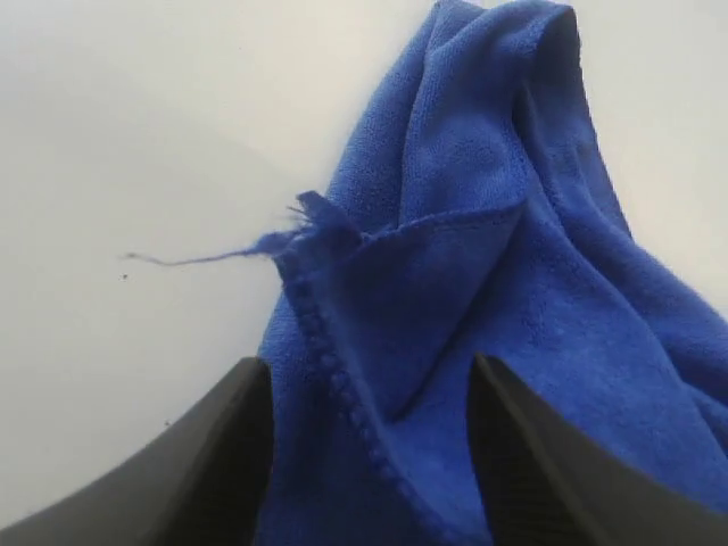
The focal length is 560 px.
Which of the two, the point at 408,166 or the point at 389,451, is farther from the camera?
the point at 408,166

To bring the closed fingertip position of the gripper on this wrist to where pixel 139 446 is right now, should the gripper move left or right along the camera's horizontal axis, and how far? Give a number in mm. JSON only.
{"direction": "left", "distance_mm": 64}

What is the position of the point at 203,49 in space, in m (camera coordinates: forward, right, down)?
(0.197, -0.056, -0.069)

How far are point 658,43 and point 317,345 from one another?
31.2 centimetres

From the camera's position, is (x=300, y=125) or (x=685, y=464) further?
(x=300, y=125)

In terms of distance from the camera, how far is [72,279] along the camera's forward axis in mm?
162

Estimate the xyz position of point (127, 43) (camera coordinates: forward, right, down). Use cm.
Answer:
(18.7, -7.7, -6.7)

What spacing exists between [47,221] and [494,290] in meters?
0.141

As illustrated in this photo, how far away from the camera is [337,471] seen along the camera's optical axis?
0.148 m

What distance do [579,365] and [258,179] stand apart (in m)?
0.119

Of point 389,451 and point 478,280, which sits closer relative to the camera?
point 389,451

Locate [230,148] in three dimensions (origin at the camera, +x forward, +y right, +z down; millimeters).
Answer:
(191, -45, -34)

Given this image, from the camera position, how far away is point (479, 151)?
21.7 centimetres

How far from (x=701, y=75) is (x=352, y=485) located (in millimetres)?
333

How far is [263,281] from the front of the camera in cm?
18.3

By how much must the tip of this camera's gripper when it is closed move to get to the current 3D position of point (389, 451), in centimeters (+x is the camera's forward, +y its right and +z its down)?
(1.5, 0.5, 1.7)

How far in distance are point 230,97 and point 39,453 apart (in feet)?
0.404

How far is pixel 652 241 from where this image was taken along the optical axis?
0.279m

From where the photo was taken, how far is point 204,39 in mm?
199

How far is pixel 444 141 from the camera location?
8.26 inches

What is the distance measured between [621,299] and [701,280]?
0.401 feet

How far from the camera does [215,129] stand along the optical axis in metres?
0.191

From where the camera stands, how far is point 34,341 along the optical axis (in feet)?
0.505

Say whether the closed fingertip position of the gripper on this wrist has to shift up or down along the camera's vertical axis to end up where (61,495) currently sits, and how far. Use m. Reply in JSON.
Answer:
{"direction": "down", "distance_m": 0.032}

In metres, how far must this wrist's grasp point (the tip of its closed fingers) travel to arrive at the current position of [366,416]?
0.013
